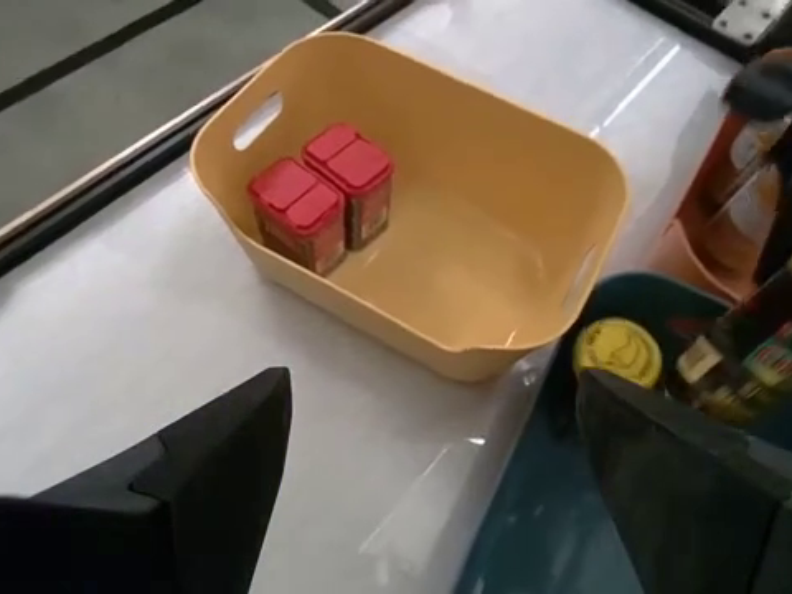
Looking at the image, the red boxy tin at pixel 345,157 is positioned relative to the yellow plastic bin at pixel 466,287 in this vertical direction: up.
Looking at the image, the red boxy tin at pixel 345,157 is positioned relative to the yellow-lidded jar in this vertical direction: up.
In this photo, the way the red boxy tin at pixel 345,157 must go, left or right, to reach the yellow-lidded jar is right.
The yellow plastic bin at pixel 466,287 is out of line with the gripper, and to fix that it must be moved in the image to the left.
